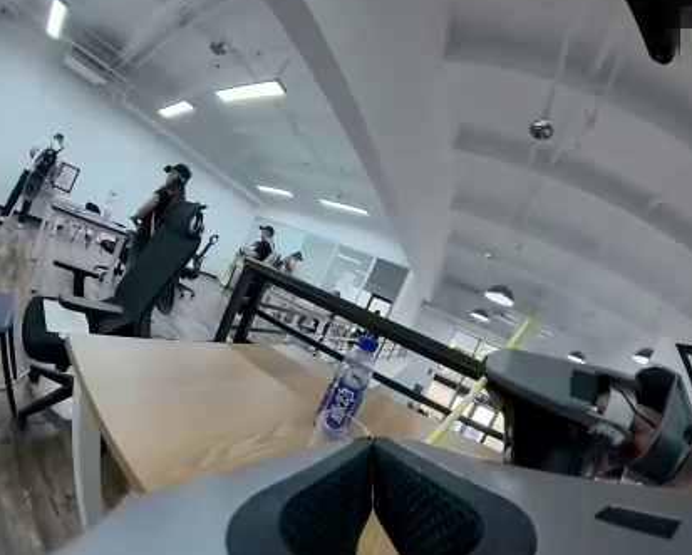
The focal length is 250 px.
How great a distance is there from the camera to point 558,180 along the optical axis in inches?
108.61

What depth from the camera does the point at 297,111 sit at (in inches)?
150.02

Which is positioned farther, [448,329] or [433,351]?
[448,329]

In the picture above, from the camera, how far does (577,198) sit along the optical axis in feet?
9.072

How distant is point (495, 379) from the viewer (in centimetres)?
15.0

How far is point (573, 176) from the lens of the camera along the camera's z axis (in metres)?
2.555

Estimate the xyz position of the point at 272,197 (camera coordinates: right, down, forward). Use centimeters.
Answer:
(-182.2, -201.3, 622.0)

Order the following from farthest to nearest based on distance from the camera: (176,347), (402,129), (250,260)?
(402,129), (250,260), (176,347)

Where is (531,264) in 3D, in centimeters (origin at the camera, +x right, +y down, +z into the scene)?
(392.2, -40.8, 462.7)

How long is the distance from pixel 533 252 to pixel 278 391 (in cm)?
542.2

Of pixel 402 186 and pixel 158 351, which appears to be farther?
pixel 402 186

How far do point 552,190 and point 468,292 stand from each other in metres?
3.170

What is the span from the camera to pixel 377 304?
17.743 ft

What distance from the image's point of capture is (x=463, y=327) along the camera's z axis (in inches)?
225.78

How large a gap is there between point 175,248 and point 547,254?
18.115ft

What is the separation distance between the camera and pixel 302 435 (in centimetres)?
41.3

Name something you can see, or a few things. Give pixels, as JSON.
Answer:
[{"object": "straw", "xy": [464, 404]}]

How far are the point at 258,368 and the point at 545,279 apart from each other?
6194mm
